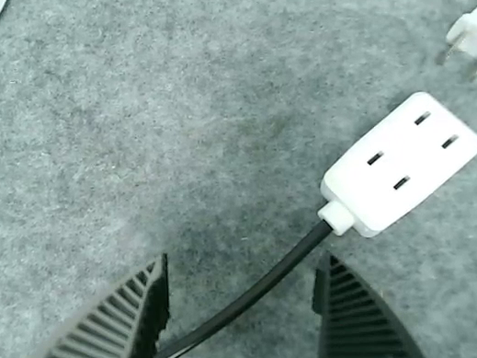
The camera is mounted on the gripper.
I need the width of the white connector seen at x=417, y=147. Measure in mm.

30

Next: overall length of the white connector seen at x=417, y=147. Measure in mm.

56

